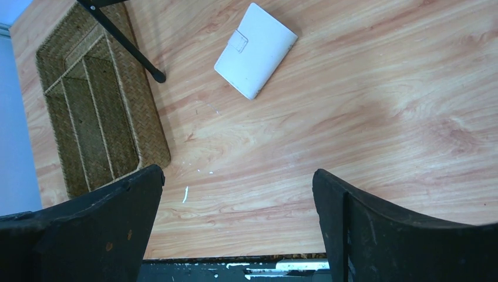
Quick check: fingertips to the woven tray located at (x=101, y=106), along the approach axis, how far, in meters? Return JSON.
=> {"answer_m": 0.264}
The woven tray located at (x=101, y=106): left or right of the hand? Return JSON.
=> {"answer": "left"}
